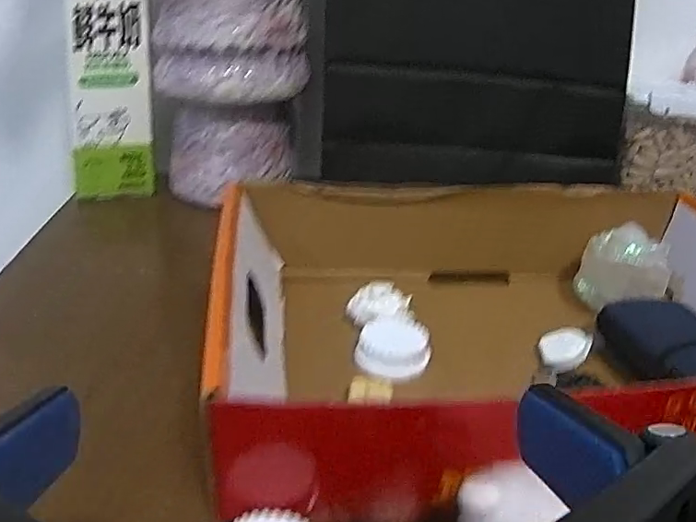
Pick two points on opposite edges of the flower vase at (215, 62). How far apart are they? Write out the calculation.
Physical size ≈ 12.7 cm
Endpoints: (154, 64), (307, 61)
Apparent size = √((307 − 154)² + (64 − 61)²) = 153 px
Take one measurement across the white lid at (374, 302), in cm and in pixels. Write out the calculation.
Physical size ≈ 3.9 cm
Endpoints: (346, 308), (409, 295)
Apparent size = √((409 − 346)² + (308 − 295)²) = 64 px
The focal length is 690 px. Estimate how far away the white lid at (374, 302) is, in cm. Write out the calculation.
Distance = focal length × physical size / apparent size = 690 × 3.9 / 64 = 42.0 cm
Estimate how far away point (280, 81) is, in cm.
55.1
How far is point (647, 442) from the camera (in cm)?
9.6
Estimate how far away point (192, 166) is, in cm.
59.1
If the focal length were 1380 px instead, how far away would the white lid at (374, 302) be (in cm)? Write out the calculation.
Distance = focal length × physical size / apparent size = 1380 × 3.9 / 64 = 84.1 cm
